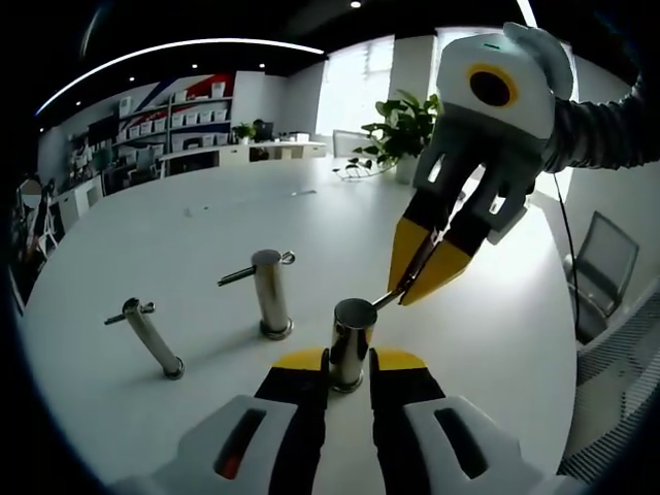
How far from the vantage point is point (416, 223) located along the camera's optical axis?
12.6cm

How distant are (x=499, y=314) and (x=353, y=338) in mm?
197

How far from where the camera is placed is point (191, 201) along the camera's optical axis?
393 mm

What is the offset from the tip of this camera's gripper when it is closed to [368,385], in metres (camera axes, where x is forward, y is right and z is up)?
(0.009, 0.013, -0.029)

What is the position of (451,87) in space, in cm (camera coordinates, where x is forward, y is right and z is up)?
(8.7, 6.1, 9.4)

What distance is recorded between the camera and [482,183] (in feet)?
0.369

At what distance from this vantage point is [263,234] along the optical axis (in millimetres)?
289

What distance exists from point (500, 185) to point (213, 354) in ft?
0.729

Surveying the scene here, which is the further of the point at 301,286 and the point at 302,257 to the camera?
the point at 302,257

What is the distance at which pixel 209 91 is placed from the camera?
10.315 ft

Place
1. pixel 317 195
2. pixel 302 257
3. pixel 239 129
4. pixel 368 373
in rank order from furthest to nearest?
pixel 239 129, pixel 317 195, pixel 302 257, pixel 368 373

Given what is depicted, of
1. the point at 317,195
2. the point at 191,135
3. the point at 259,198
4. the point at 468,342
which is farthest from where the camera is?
the point at 191,135

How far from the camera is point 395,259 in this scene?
128 millimetres

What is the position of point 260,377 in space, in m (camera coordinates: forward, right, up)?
(0.119, -0.055, -0.082)

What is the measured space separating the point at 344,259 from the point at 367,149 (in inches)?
22.01

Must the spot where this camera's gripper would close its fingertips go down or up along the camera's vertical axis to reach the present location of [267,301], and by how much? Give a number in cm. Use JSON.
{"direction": "up", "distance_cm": 2.6}

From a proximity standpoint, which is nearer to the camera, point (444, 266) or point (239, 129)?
point (444, 266)

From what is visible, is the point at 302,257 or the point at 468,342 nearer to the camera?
the point at 468,342

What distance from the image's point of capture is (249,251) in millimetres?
248

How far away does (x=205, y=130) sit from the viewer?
3381mm

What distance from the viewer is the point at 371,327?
92 mm

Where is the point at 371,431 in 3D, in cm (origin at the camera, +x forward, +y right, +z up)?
(9.5, 1.6, -10.5)

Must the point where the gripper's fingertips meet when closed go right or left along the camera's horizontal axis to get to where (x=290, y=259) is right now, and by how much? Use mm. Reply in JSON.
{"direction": "left", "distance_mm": 38}

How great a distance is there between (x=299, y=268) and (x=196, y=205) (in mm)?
314

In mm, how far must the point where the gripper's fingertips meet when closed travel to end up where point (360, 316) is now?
36

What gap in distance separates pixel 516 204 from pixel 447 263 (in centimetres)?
5.7

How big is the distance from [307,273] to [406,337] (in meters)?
0.118
